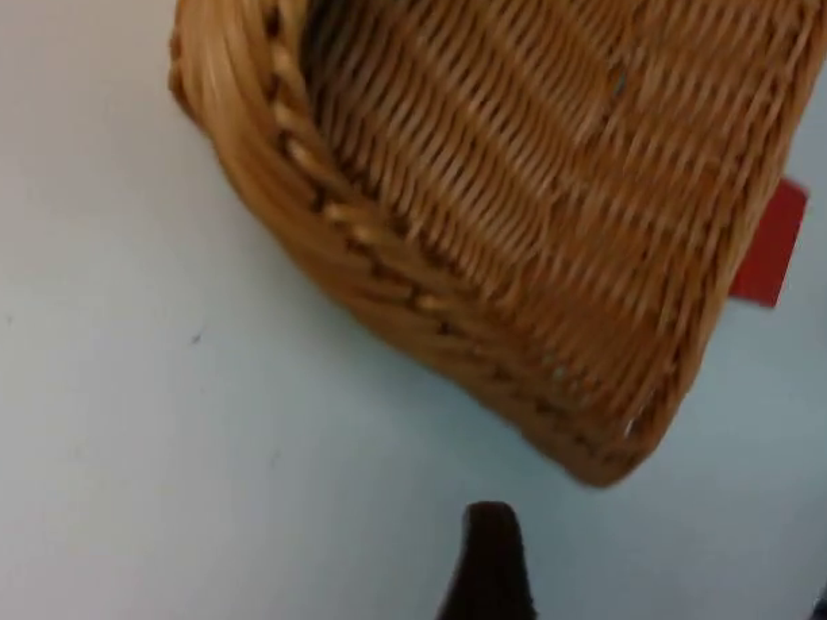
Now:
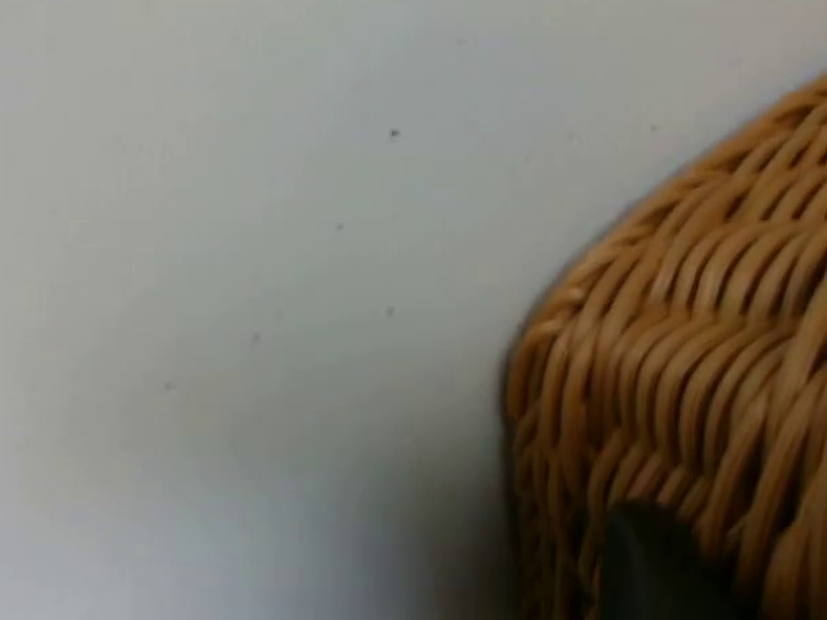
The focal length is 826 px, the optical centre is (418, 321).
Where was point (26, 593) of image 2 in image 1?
out of view
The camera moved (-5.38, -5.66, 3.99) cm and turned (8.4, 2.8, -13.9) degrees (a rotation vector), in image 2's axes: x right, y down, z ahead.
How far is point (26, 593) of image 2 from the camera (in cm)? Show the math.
Match in image 1: out of view, so can't triangulate
Depth ≈ 10.8 cm
